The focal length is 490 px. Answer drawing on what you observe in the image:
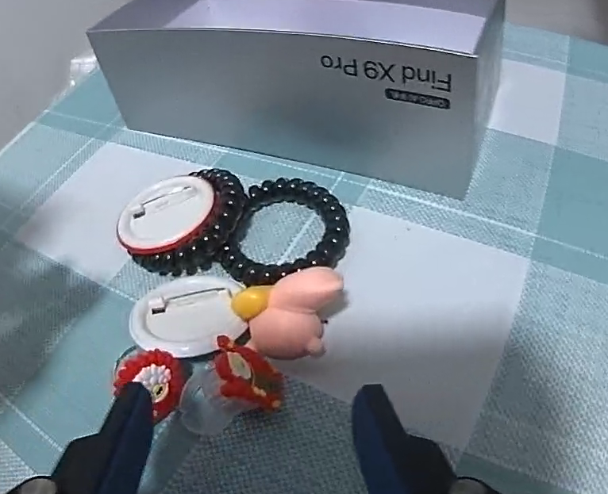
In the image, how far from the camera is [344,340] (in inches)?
5.98

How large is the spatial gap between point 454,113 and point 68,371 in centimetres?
16.1

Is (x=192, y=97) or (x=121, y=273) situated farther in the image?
(x=192, y=97)

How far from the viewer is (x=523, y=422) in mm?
124

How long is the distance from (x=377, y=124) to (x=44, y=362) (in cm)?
15.2

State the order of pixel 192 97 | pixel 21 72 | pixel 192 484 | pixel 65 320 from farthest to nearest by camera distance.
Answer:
pixel 21 72, pixel 192 97, pixel 65 320, pixel 192 484

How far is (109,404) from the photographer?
0.145 m

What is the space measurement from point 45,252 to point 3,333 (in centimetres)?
4.4

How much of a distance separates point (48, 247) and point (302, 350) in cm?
13.2

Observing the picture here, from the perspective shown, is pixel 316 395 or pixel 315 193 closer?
pixel 316 395

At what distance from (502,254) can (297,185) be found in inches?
3.24

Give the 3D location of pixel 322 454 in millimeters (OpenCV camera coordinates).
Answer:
(6, 58, 128)

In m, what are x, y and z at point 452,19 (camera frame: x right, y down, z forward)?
(0.076, -0.114, 0.219)

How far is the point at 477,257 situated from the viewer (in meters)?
0.166

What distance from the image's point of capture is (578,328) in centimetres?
14.1

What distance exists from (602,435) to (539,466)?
0.90 inches

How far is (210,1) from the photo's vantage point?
0.273 metres

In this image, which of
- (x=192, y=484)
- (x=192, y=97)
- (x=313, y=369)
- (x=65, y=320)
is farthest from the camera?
(x=192, y=97)

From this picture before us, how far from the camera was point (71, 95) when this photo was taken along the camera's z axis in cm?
28.9

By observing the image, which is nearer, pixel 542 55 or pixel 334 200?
pixel 334 200

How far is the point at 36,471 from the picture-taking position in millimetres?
130

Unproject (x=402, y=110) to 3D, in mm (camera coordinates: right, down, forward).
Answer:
(35, -48, 167)

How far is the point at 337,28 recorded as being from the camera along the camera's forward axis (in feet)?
0.831
